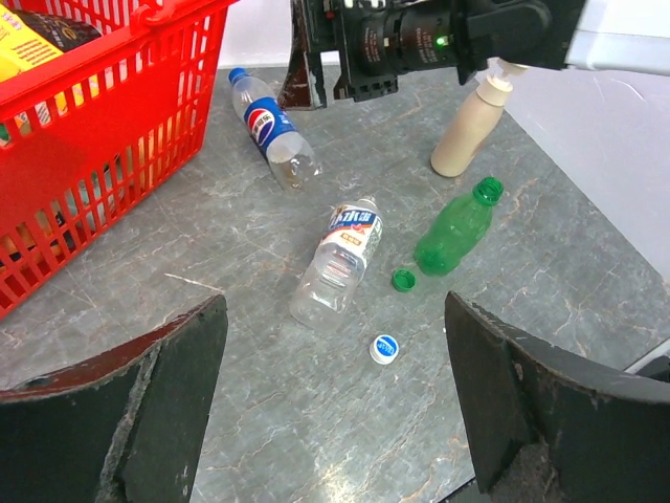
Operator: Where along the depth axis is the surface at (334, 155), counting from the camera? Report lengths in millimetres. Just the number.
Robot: 648
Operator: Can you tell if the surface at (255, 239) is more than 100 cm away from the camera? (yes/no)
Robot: no
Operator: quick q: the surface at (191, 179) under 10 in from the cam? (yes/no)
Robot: no
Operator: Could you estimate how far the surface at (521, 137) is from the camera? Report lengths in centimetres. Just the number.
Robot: 83.8
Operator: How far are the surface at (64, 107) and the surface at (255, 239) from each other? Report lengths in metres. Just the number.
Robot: 0.252
